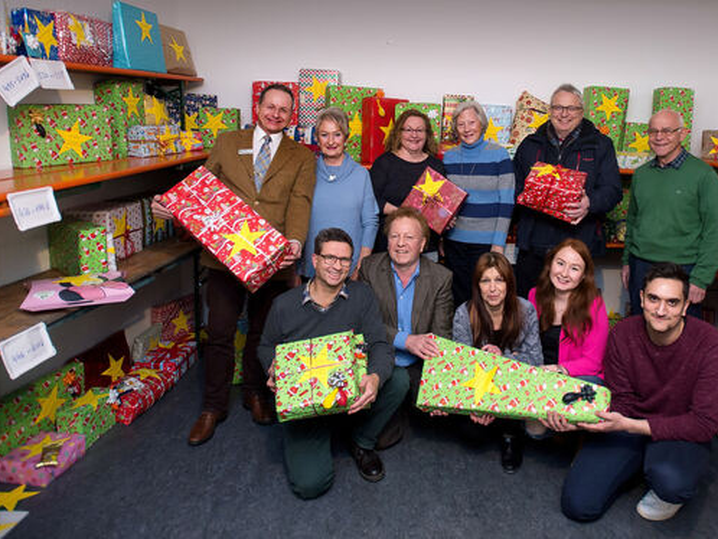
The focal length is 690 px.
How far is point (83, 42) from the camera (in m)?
3.258
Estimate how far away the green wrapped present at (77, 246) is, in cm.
313.5
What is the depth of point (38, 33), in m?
2.877
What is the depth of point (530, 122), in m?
4.422
